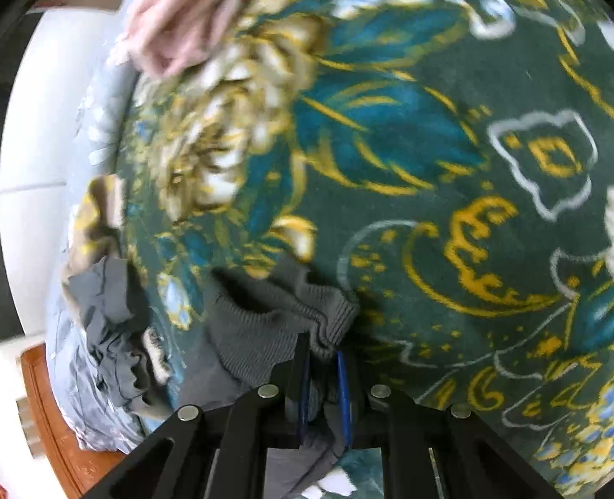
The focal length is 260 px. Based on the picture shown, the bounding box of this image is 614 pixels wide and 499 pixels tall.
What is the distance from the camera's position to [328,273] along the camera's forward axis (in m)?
0.15

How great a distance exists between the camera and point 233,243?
193 mm

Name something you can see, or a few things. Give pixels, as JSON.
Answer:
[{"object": "pink cloth", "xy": [187, 18]}, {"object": "ribbed grey cuff", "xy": [272, 312]}]

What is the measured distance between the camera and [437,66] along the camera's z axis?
0.320ft

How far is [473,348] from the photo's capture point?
10.2cm

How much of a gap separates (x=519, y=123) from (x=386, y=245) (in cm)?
9.3

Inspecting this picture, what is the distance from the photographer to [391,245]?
12.3 centimetres

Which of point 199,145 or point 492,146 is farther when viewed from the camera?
point 199,145

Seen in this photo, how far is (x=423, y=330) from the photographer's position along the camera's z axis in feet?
0.38

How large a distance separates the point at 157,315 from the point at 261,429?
1.089ft

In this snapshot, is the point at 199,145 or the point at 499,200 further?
the point at 199,145

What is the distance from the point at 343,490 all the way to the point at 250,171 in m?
0.28

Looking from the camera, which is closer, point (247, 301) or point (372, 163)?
point (372, 163)

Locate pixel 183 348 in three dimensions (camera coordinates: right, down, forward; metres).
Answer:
(-0.155, 0.120, 0.283)

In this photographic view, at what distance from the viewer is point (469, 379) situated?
0.10 metres

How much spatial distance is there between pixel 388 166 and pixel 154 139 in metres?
0.30

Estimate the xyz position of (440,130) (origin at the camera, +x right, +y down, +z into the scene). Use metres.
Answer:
(0.063, -0.058, 0.104)

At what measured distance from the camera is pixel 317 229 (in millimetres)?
148
